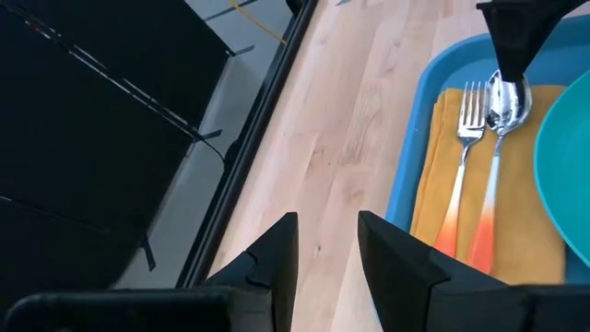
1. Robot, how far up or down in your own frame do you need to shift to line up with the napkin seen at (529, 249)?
3.3 inches down
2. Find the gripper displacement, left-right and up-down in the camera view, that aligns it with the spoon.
7.5 inches right, 0.8 inches up
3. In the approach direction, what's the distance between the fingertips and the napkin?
about 4.0 inches
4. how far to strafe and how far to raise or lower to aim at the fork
6.8 inches right, 0.1 inches up
